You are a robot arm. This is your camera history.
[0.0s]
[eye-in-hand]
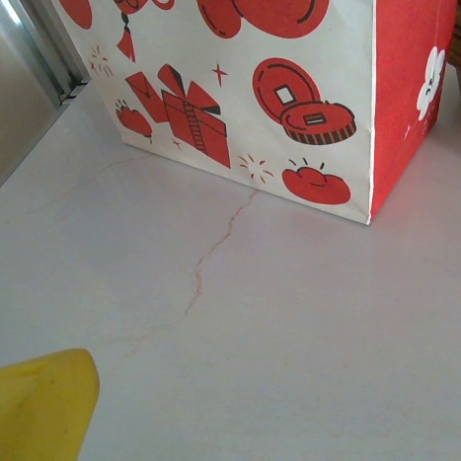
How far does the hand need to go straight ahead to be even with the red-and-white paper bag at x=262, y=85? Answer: Projected onto the approach axis, the distance from the fingertips to the red-and-white paper bag at x=262, y=85 comes to 4.7 in.
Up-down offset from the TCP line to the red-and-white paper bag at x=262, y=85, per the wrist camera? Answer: The gripper's vertical error to the red-and-white paper bag at x=262, y=85, expressed in its own frame, is 2.0 in up.
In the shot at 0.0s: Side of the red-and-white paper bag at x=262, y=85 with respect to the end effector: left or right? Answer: To reach the red-and-white paper bag at x=262, y=85, the hand has to go left.
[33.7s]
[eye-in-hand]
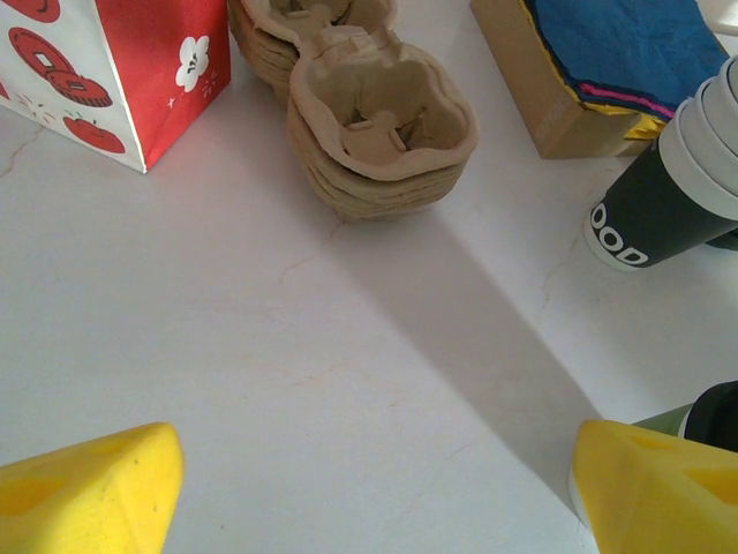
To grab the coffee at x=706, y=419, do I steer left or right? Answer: To grasp the coffee at x=706, y=419, the jaws have to slide right.
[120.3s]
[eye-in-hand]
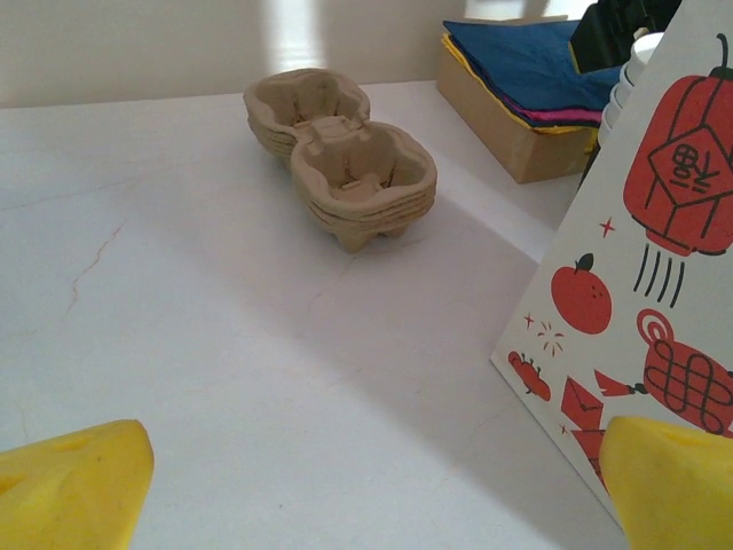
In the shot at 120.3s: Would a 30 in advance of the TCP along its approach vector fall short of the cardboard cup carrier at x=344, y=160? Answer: no
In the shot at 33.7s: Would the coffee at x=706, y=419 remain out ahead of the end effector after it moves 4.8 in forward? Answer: no
